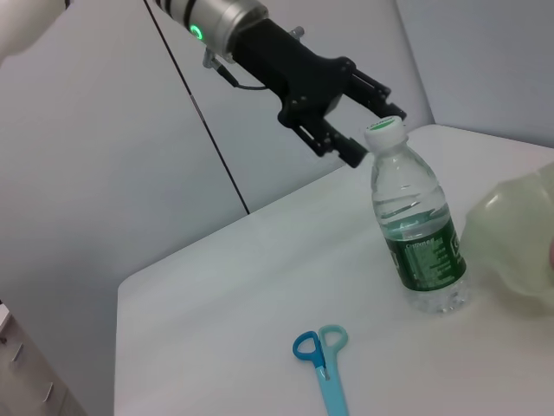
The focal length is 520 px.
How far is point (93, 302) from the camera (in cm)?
84.3
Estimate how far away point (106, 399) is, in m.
0.90
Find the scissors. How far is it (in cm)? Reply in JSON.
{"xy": [324, 355], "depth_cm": 46.9}
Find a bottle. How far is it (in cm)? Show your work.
Location: (410, 207)
Endpoints: (381, 120), (445, 312)
Span in pixels = √((445 - 381)² + (312 - 120)²) = 202 px
Physical span ≈ 17.8 cm
Distance from the camera = focal length · physical span / span in pixels = 520 · 17.8 / 202 = 45.8 cm
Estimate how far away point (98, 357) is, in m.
0.87
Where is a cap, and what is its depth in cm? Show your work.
Location: (387, 133)
Endpoints: (366, 140), (404, 126)
Span in pixels = √((404 - 366)² + (140 - 126)²) = 40 px
Physical span ≈ 3.1 cm
Distance from the camera = focal length · physical span / span in pixels = 520 · 3.1 / 40 = 40.3 cm
